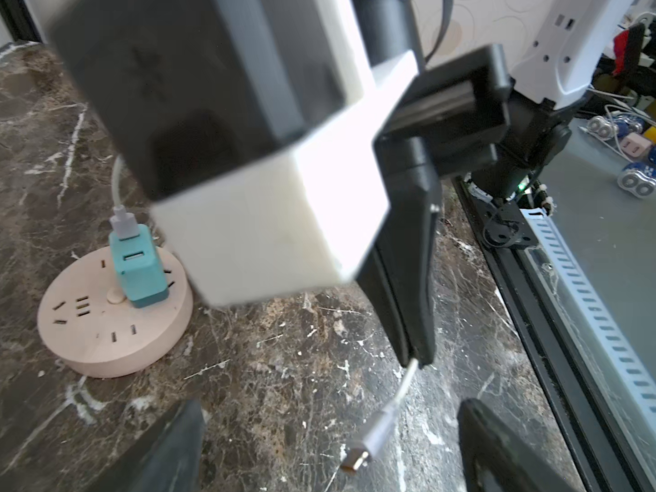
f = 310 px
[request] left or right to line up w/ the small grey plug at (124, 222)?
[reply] left
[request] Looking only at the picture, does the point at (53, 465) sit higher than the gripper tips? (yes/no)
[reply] no
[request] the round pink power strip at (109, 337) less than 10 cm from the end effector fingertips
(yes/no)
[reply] no
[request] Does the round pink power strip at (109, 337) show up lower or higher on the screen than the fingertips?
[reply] higher
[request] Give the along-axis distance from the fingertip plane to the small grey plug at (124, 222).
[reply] 13.1 cm
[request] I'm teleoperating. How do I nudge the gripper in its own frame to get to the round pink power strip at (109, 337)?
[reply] left: 15.8 cm, down: 7.1 cm, forward: 10.5 cm
